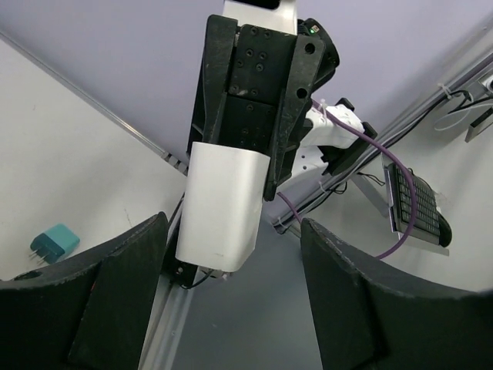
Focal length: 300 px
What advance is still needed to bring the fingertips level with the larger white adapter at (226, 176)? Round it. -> 0.02 m
